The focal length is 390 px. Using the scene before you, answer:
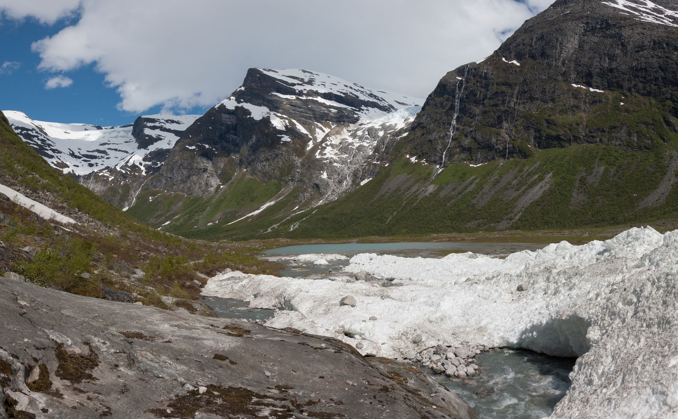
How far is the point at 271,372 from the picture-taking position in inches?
499

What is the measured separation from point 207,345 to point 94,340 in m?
3.45

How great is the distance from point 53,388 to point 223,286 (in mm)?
37103

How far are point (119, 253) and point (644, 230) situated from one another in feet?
150

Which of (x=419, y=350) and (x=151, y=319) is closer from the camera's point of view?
(x=151, y=319)

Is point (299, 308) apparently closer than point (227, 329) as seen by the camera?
No

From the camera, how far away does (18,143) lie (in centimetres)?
5356

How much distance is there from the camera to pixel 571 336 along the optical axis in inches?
735

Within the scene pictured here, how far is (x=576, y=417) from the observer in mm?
11797

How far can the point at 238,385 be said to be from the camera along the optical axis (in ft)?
37.2

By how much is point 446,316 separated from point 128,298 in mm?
19377

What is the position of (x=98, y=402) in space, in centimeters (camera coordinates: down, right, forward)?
(416, -518, 838)

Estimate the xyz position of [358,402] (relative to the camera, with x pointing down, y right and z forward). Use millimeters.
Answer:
(5844, 589, 11758)

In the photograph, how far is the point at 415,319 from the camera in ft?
82.3

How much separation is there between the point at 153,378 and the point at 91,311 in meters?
4.42

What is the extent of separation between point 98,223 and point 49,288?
3430 cm

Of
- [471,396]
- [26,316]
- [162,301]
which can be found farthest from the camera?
[162,301]

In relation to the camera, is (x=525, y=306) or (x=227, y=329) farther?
(x=525, y=306)

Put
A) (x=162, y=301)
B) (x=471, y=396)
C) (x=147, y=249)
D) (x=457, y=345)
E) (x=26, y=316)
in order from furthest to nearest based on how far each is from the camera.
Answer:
(x=147, y=249)
(x=162, y=301)
(x=457, y=345)
(x=471, y=396)
(x=26, y=316)

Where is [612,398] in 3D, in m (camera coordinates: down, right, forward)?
(5.54, 7.99, 11.39)

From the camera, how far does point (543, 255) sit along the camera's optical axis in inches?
1422

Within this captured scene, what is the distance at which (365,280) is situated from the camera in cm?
4738

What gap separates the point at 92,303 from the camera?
1389 cm
